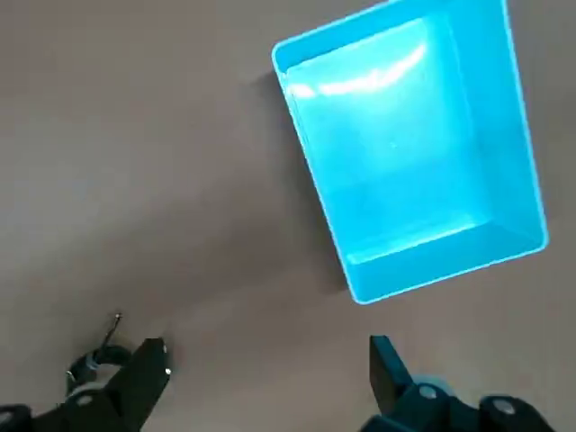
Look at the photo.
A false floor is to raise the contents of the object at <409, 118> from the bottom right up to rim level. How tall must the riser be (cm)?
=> around 9.2 cm
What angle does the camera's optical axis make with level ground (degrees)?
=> around 75°
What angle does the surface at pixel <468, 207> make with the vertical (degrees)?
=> around 89°
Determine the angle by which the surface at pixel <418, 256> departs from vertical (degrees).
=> around 6°
